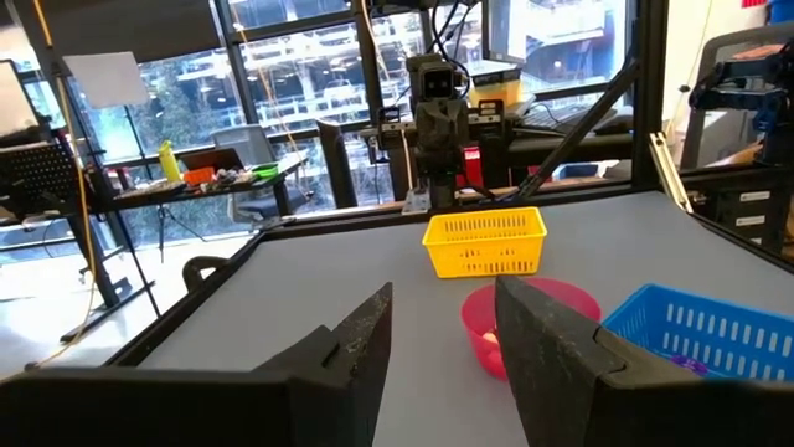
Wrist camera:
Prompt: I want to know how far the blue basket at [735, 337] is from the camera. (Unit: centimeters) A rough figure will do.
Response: 30 cm or so.

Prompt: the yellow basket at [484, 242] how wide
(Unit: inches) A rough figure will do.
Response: It's about 6 in across.

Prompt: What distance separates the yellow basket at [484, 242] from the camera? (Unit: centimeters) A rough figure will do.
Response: Its depth is about 50 cm.

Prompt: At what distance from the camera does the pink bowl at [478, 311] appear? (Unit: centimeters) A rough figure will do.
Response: The pink bowl at [478, 311] sits about 40 cm away.

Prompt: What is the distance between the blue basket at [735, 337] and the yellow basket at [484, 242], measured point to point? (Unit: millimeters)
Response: Roughly 260 mm.

